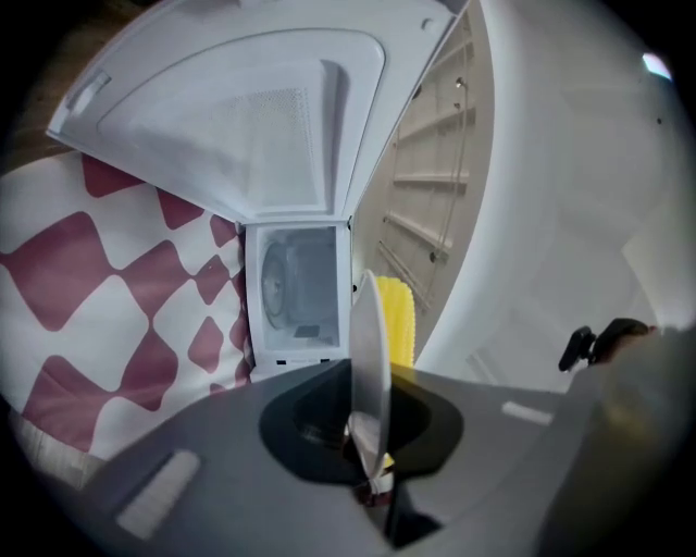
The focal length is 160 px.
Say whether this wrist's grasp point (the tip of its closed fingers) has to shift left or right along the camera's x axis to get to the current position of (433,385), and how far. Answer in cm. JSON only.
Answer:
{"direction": "right", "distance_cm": 2.9}

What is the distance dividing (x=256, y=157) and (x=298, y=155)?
4.1 centimetres

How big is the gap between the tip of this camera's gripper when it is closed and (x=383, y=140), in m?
0.17

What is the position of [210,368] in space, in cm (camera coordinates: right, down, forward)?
(-22.7, 14.6, 19.7)

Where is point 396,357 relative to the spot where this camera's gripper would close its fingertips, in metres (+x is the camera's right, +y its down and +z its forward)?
(0.026, 0.007, 0.004)

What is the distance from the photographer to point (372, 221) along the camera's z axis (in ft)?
18.35

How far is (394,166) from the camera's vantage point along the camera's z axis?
15.223ft

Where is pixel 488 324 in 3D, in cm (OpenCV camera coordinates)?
(219.7, 74.8, 210.9)

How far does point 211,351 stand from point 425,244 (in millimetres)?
4356

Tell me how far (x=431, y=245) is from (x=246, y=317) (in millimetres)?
4061

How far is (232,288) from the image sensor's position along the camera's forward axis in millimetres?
293

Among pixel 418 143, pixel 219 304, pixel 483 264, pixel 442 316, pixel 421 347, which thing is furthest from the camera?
pixel 418 143

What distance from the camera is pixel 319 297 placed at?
369mm

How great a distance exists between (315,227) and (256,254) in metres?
0.15

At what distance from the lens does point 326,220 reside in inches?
13.08

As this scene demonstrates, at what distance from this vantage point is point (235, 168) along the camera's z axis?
131mm

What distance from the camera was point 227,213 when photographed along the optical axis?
237 millimetres

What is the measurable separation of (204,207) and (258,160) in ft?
0.47

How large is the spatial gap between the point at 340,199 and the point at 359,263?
6165mm

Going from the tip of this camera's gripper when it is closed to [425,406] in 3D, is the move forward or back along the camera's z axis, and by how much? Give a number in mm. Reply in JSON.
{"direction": "back", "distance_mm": 59}

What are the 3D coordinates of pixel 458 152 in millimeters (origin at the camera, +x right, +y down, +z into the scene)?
(2112, -2466, 2411)

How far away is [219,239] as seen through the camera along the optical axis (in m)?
0.25

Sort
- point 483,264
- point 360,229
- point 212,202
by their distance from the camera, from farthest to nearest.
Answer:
point 360,229, point 483,264, point 212,202

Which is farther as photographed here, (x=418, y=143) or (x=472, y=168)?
(x=418, y=143)

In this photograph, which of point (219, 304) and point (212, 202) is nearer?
point (212, 202)

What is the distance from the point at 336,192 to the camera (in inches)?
8.60
